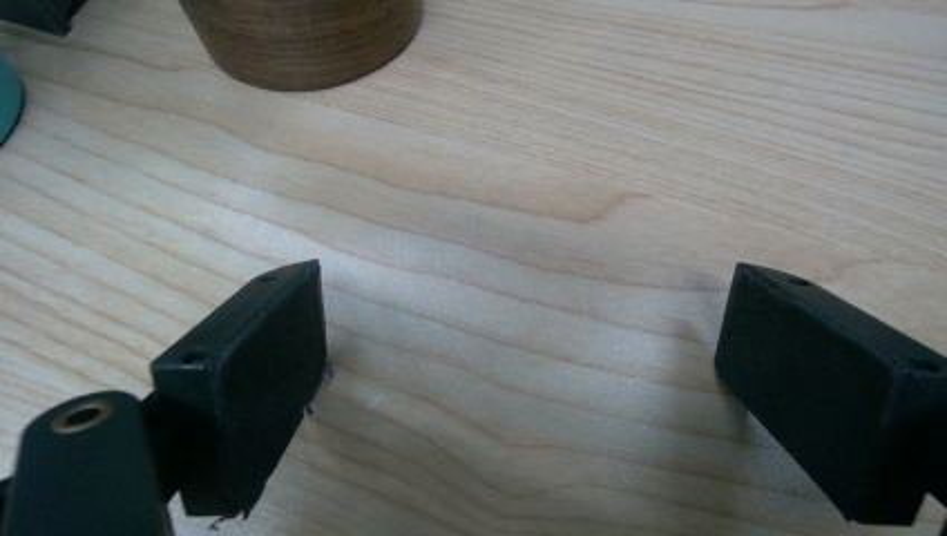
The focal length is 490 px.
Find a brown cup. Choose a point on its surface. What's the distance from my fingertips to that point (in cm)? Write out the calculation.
Where the fingertips would meet: at (511, 295), depth ~ 11.2 cm
Brown cup: at (291, 45), depth ~ 12.3 cm
Ahead = object depth - fingertip depth = 12.3 - 11.2 = 1.1 cm
Right of the fingertips ~ -5.5 cm
Down from the fingertips ~ -6.3 cm
Straight-line distance = sqrt(ahead**2 + right**2 + down**2) = sqrt(1.1**2 + (-5.5)**2 + (-6.3)**2) = 8.4 cm
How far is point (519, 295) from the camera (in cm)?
10.7
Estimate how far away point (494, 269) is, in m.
0.11
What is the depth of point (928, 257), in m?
0.11
